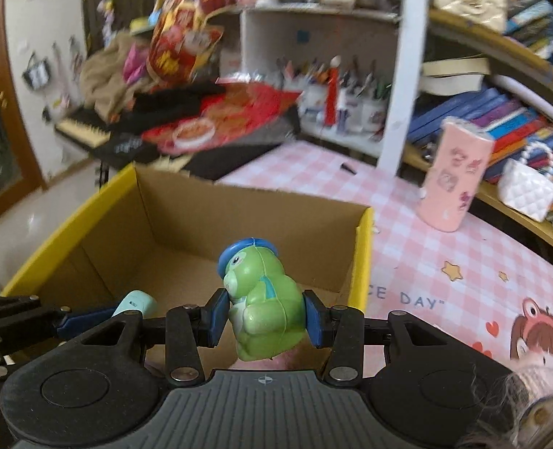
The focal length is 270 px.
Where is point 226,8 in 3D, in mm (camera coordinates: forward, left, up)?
(514, 118, 550)

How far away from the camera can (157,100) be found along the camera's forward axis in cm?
53.3

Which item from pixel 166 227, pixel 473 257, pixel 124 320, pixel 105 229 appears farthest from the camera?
pixel 473 257

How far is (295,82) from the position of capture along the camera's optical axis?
0.66m

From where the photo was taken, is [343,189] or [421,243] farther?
[343,189]

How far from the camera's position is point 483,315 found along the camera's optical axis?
254mm

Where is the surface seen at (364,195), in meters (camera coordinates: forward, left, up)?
(0.429, -0.146, 0.049)

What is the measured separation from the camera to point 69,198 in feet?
5.32

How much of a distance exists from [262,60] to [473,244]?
658 millimetres

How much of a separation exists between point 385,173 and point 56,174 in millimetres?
2491

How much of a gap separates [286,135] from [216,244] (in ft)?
1.04

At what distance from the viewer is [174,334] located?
0.242ft

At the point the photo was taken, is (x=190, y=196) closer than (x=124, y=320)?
No

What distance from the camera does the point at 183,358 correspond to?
62 millimetres

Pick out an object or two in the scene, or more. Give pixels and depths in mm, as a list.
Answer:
- pink checked desk [436, 266]: 316 mm
- glossy green blue-capped figurine [260, 298]: 123 mm

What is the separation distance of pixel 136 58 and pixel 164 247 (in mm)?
778

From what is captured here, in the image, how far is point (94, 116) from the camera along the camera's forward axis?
2.304 feet

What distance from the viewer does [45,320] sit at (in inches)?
4.19
